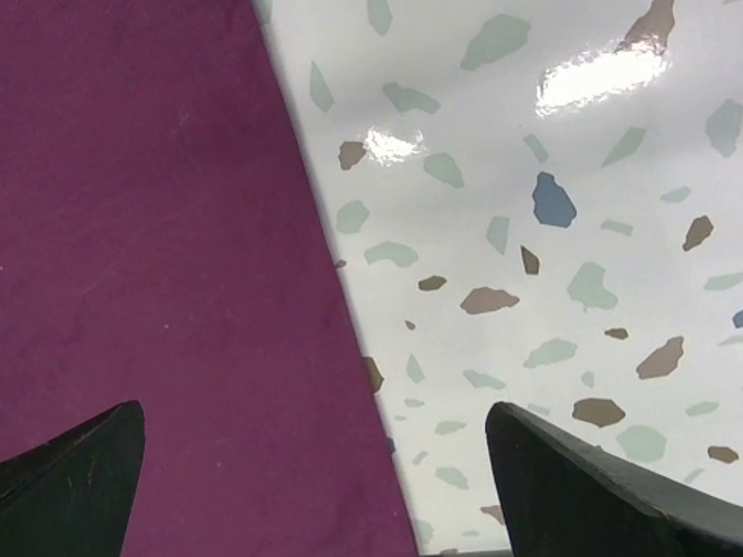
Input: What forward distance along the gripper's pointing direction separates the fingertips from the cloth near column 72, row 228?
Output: It's 10.7 cm.
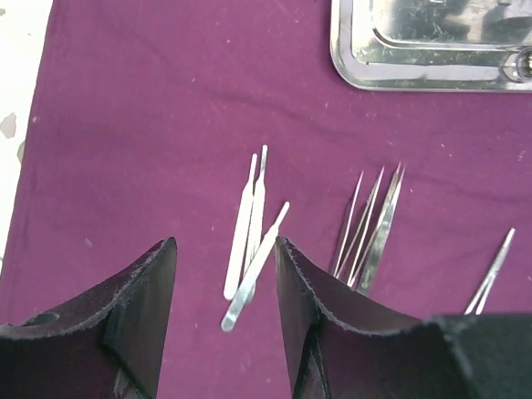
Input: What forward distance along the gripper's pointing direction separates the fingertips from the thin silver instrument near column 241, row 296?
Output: It's 5.1 cm.
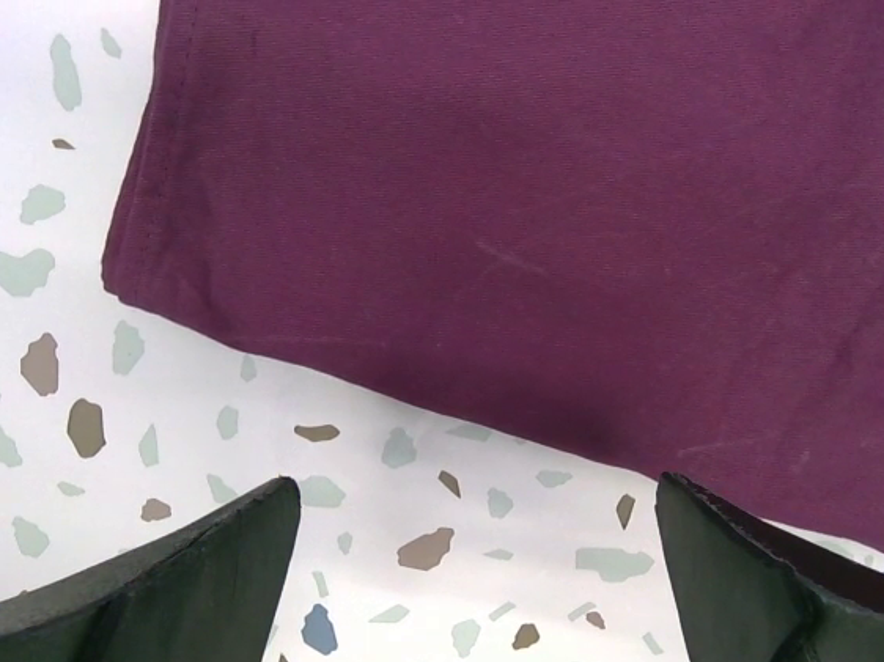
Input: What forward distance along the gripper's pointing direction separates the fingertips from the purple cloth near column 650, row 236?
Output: It's 6.4 cm.
